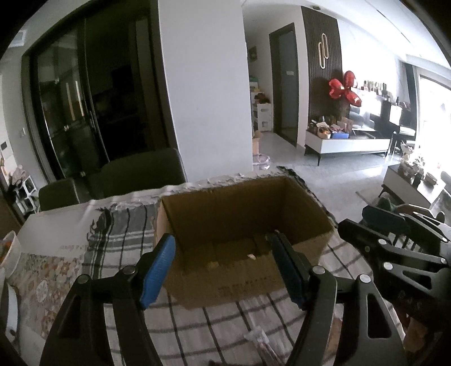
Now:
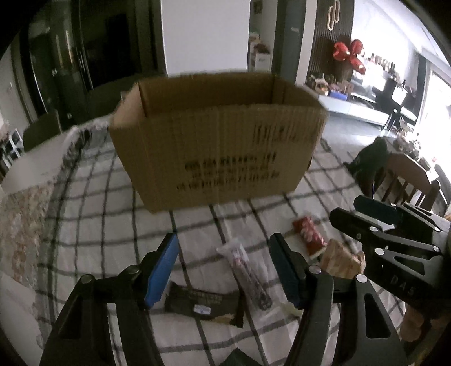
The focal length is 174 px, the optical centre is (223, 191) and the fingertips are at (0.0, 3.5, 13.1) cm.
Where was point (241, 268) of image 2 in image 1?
[263, 348]
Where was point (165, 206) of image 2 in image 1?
[198, 304]
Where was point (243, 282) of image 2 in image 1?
[265, 356]
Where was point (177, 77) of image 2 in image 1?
[196, 191]
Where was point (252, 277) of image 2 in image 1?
[272, 353]
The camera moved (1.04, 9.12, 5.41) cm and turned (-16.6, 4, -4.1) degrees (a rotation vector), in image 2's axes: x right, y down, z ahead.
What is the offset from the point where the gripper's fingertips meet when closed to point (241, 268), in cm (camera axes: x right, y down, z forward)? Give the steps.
Same point in image 1: (263, 348)
Lens distortion: too large to triangulate
Depth ~ 18.3 cm
Right of the camera ~ 2.1 cm
Down from the camera ~ 8.8 cm
From the fingertips = (right, down, depth) - fingertips = (2.1, 8.8, 18.3) - (0.0, 3.5, 13.1) = (2.1, 5.3, 5.2) cm
Between the fingers? no
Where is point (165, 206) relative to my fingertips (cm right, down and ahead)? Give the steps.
Same point in image 1: (198, 304)
Lens distortion: too large to triangulate
Depth ~ 23.1 cm
Right of the camera ~ -8.1 cm
Down from the camera ~ 2.1 cm
From the fingertips = (right, down, depth) - fingertips = (-8.1, 2.1, 23.1) - (0.0, 3.5, 13.1) = (-8.1, -1.4, 10.0) cm
Between the fingers? no
